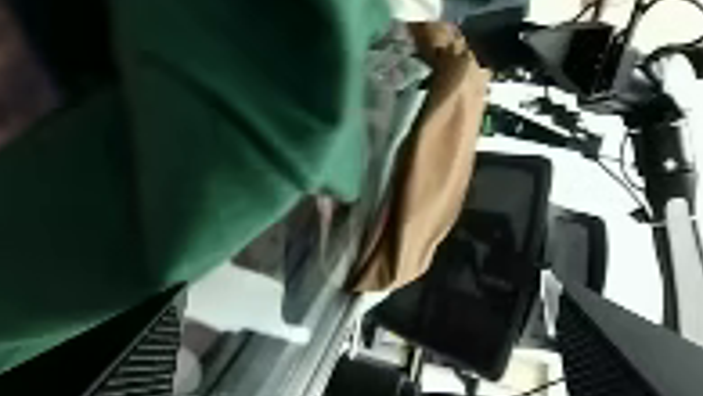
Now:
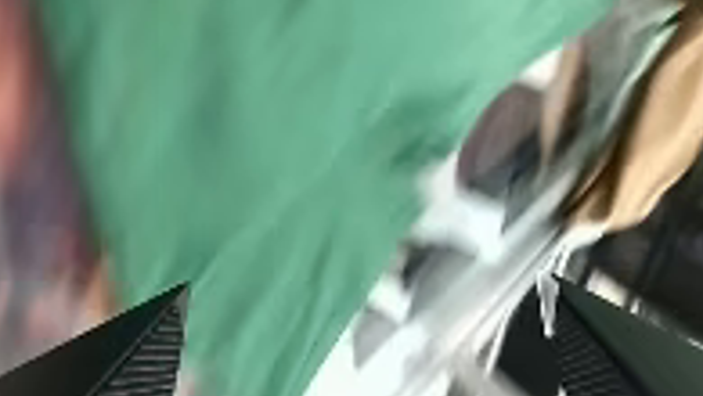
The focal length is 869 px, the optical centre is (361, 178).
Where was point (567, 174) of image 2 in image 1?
[350, 245]
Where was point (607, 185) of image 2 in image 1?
[388, 248]
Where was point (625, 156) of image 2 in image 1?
[401, 217]
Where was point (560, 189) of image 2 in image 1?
[346, 261]
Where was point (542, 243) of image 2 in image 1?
[336, 318]
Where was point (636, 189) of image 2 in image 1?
[414, 247]
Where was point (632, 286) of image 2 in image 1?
[411, 334]
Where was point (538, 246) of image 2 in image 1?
[333, 322]
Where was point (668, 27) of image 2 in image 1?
[423, 89]
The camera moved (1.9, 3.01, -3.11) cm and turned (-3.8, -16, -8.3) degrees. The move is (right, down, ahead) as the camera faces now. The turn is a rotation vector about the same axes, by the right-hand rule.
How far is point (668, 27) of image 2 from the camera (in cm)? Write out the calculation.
Same point in image 1: (423, 89)
Lens distortion: small
Corrected for the turn = (423, 89) rotated by (3.8, 16, 8.3) degrees = (698, 52)
Parallax in x = 698 - 668 = 30 px
Pixels from centre = 698 - 361 = 337 px
Depth = (focal length * move right - pixels from centre * move ahead) / parallax = (869 * 1.9 - 337 * (-3.11)) / 30 = (1651.1 - (-1048.07)) / 30 = 2699.17 / 30 = 90.0 cm
